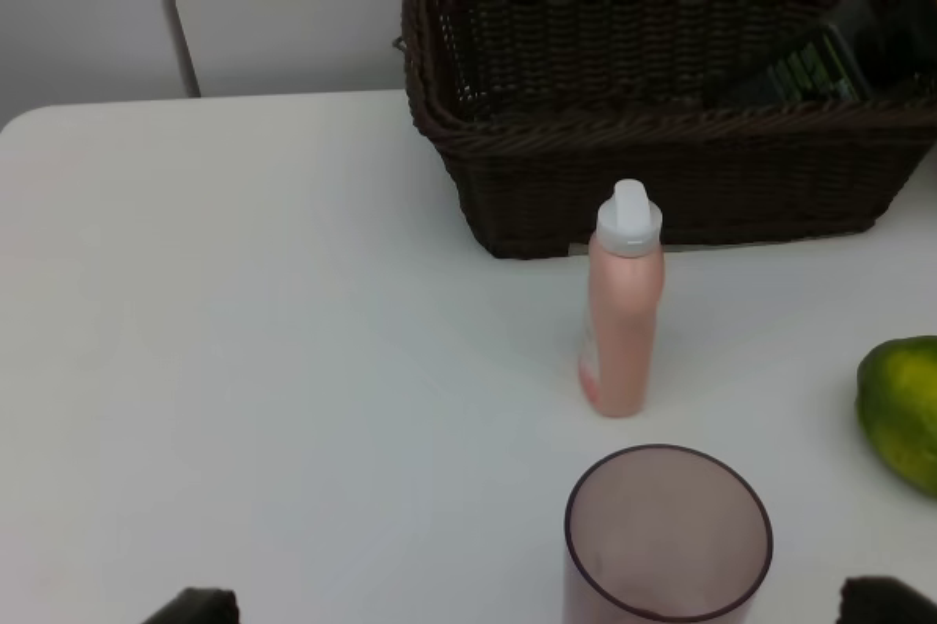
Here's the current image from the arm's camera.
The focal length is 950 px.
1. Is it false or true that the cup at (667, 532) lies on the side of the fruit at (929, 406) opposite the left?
false
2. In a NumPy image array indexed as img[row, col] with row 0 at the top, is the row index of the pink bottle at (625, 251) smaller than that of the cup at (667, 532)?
yes
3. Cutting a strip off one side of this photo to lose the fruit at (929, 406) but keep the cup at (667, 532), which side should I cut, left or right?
right
